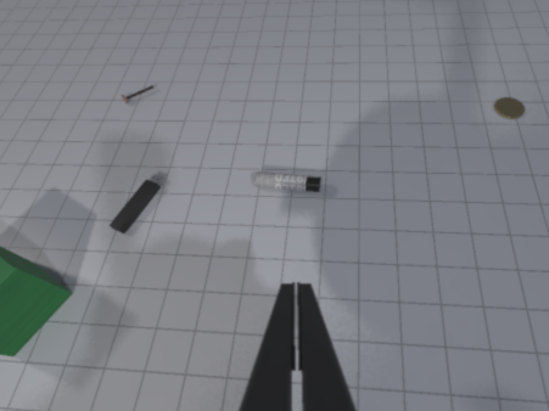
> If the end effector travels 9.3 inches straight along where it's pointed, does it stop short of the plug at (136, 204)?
nope
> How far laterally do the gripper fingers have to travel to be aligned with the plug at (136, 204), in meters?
0.106 meters left
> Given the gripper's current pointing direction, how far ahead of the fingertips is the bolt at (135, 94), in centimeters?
20.7 centimeters
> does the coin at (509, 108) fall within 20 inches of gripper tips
yep
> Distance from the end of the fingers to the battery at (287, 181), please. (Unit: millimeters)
113 millimeters
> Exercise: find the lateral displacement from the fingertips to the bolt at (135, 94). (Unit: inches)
5.1 inches left
